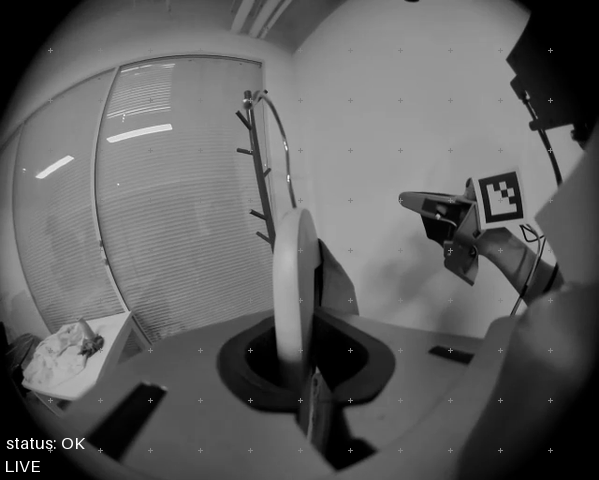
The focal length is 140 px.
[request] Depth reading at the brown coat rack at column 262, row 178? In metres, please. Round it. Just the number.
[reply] 0.47
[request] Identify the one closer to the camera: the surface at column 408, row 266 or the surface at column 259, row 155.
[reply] surface at column 259, row 155
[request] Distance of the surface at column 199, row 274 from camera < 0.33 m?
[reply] No
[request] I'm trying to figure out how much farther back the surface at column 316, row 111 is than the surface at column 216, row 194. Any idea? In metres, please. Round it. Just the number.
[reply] 0.11
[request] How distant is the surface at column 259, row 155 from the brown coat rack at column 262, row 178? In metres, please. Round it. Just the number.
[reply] 0.09
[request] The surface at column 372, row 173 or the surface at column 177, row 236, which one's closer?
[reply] surface at column 177, row 236
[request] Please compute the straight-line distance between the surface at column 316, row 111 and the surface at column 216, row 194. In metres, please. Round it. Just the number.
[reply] 0.76
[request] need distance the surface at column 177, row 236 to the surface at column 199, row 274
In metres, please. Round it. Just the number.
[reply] 0.20
